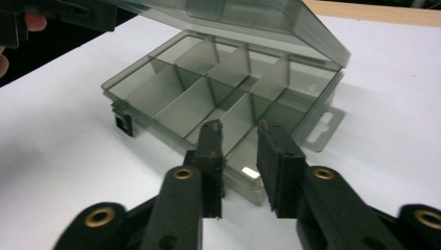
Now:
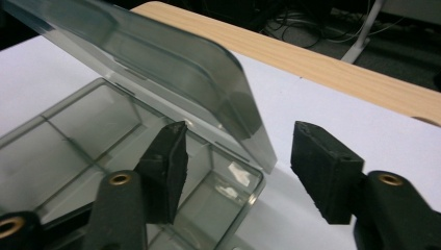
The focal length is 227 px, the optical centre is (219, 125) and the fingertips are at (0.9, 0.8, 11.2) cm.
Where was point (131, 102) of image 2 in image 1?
[211, 42]
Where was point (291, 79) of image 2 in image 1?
[349, 22]
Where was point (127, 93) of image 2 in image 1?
[206, 36]
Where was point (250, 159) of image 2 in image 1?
[325, 60]
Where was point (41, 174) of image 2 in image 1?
[157, 90]
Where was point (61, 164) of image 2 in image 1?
[168, 86]
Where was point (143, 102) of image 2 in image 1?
[222, 38]
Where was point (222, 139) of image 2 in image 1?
[297, 49]
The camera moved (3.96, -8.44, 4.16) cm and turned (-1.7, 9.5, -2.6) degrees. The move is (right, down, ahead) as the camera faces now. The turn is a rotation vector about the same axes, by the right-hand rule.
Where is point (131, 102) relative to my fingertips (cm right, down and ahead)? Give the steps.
In image 1: (211, 42)
Lens distortion: small
Corrected for the turn = (211, 42) rotated by (1.7, -9.5, 2.6) degrees = (177, 31)
Shift in y = 31 - 102 = -71 px
Pixels from centre = 31 - 125 = -94 px
Depth = (focal length * move down - pixels from centre * move ahead) / shift = (227 * (-8.44) - (-94) * 4.16) / (-71) = (-1915.88 - (-391.04)) / (-71) = -1524.84 / (-71) = 21.5 cm
Right of the camera = (x - centre x) * depth / focal length = (131 - 219) * 21.5 / 227 = -8.3 cm
Down from the camera = (y - centre y) * depth / focal length = (102 - 125) * 21.5 / 227 = -2.2 cm
From the fingertips = (right, down, depth) - fingertips = (-8.3, -2.2, 21.5) - (0.9, 0.8, 11.2) = (-9.2, -3.0, 10.3) cm
Between the fingers? no
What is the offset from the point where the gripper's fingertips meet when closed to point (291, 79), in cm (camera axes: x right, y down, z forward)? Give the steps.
In image 1: (349, 22)
Lens distortion: small
Corrected for the turn = (349, 22) rotated by (1.7, -9.5, 2.6) degrees = (309, 27)
Shift in y = 27 - 79 = -52 px
Pixels from centre = 27 - 125 = -98 px
Depth = (focal length * move down - pixels from centre * move ahead) / shift = (227 * (-8.44) - (-98) * 4.16) / (-52) = (-1915.88 - (-407.68)) / (-52) = -1508.2 / (-52) = 29.0 cm
Right of the camera = (x - centre x) * depth / focal length = (291 - 219) * 29.0 / 227 = 9.2 cm
Down from the camera = (y - centre y) * depth / focal length = (79 - 125) * 29.0 / 227 = -5.9 cm
From the fingertips = (right, down, depth) - fingertips = (9.2, -5.9, 29.0) - (0.9, 0.8, 11.2) = (8.3, -6.7, 17.8) cm
Between the fingers? no
